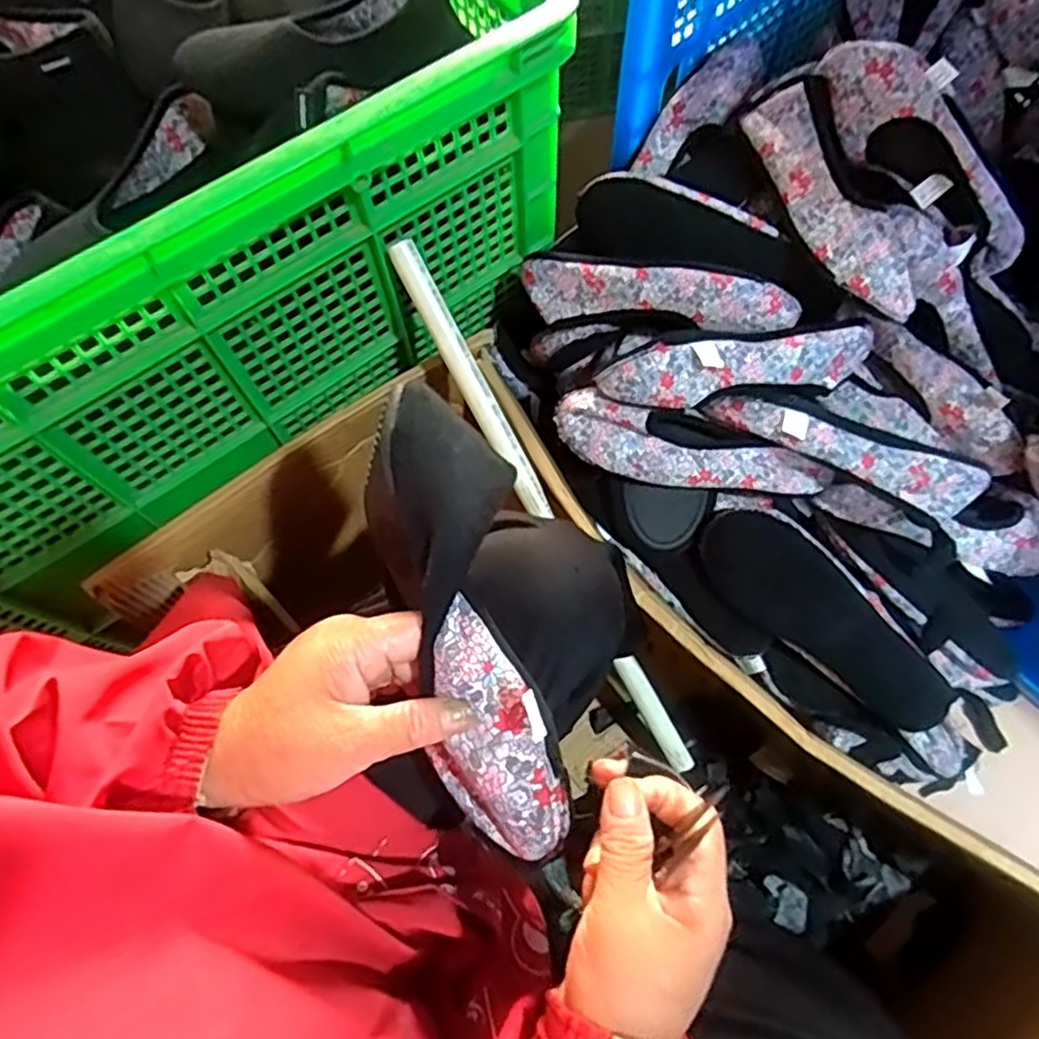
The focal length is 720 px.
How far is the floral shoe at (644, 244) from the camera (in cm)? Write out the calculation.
Opposite edges: (524, 287), (800, 302)
True size across the line of sight ≈ 25.7 cm
Size in the image = √((800 − 524)² + (302 − 287)²) = 276 px
Depth = focal length × true size / size in the image = 720 × 25.7 / 276 = 67.0 cm
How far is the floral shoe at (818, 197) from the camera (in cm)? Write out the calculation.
Opposite edges: (761, 99), (905, 320)
True size across the line of sight ≈ 24.1 cm
Size in the image = √((905 − 761)² + (320 − 99)²) = 264 px
Depth = focal length × true size / size in the image = 720 × 24.1 / 264 = 65.7 cm
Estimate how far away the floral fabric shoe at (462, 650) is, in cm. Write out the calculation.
Opposite edges: (418, 379), (503, 848)
True size across the line of sight ≈ 23.5 cm
Size in the image = √((503 − 418)² + (848 − 379)²) = 477 px
Depth = focal length × true size / size in the image = 720 × 23.5 / 477 = 35.5 cm
